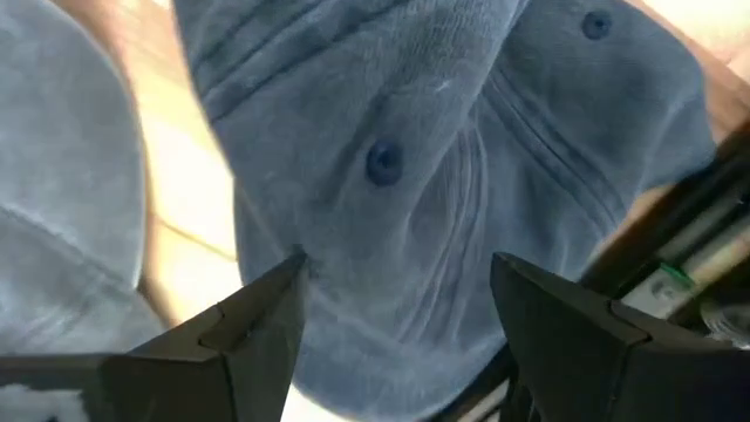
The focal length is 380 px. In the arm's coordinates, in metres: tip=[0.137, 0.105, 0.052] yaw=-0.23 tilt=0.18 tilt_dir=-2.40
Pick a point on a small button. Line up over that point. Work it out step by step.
Small button: pixel (387, 154)
Spot straight below the gripper: (411, 209)
Gap right in the image ≈ -0.010 m
Gap up in the image ≈ 0.020 m
Image right, in the arm's axes = (cos(yaw), sin(yaw)) = (cos(-0.23), sin(-0.23)) = (0.974, -0.228)
Image up, in the arm's axes = (-sin(yaw), cos(yaw)) = (0.228, 0.974)
Move = gap right × image right + gap up × image up = -0.010 × (0.974, -0.228) + 0.020 × (0.228, 0.974) = (-0.005, 0.022) m
Target = tip + move = (0.137, 0.105) + (-0.005, 0.022) = (0.132, 0.127) m
Distance to move = √((-0.005)² + 0.022²) = 0.023 m
Lined up before the move (within 0.02 m)? 0.023 ≥ 0.02, so no
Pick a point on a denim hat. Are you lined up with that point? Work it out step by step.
Denim hat: pixel (449, 130)
Spot straight below the gripper: (411, 209)
Gap right in the image ≈ 0.012 m
Gap up in the image ≈ 0.028 m
Image right, in the arm's axes = (cos(yaw), sin(yaw)) = (cos(-0.23), sin(-0.23)) = (0.974, -0.228)
Image up, in the arm's axes = (-sin(yaw), cos(yaw)) = (0.228, 0.974)
Move = gap right × image right + gap up × image up = 0.012 × (0.974, -0.228) + 0.028 × (0.228, 0.974) = (0.018, 0.025) m
Target = tip + move = (0.137, 0.105) + (0.018, 0.025) = (0.155, 0.130) m
Distance to move = √(0.018² + 0.025²) = 0.031 m
Lined up (within 0.02 m)? 0.031 ≥ 0.02, so no
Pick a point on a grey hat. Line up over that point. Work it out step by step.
Grey hat: pixel (74, 308)
Spot straight below the gripper: (411, 209)
Gap right in the image ≈ -0.145 m
Gap up in the image ≈ -0.051 m
Image right, in the arm's axes = (cos(yaw), sin(yaw)) = (cos(-0.23), sin(-0.23)) = (0.974, -0.228)
Image up, in the arm's axes = (-sin(yaw), cos(yaw)) = (0.228, 0.974)
Move = gap right × image right + gap up × image up = -0.145 × (0.974, -0.228) + (-0.051) × (0.228, 0.974) = (-0.153, -0.017) m
Target = tip + move = (0.137, 0.105) + (-0.153, -0.017) = (-0.016, 0.088) m
Distance to move = √((-0.153)² + (-0.017)²) = 0.154 m
Lined up before the move (within 0.02 m)? 0.154 ≥ 0.02, so no
